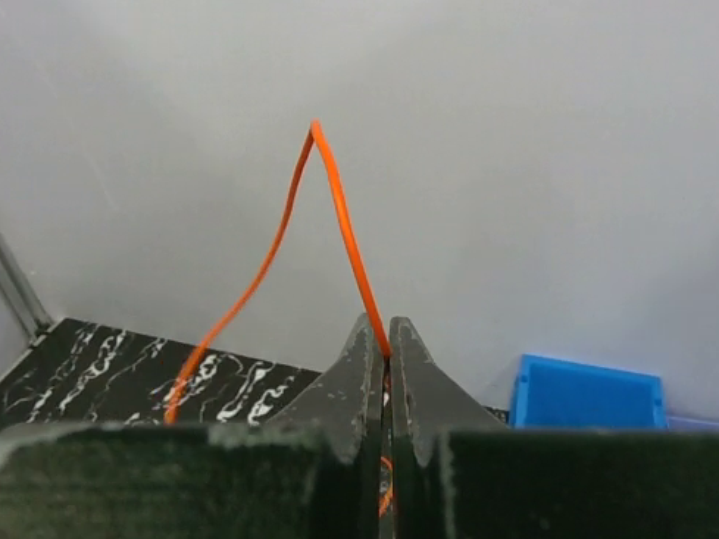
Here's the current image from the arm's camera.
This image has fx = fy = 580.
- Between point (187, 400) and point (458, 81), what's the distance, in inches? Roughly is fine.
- 22 inches
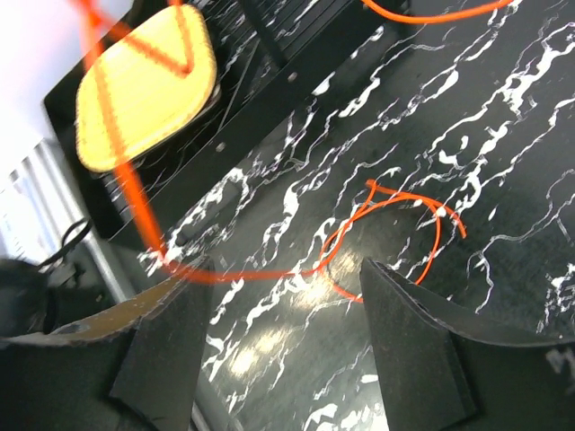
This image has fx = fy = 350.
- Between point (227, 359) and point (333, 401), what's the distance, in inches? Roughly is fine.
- 4 inches
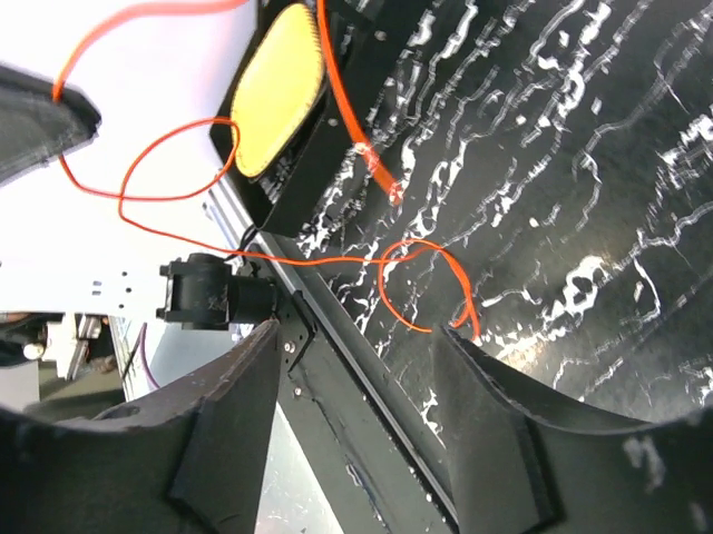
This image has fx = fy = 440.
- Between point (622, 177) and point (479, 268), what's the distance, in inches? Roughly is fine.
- 5 inches
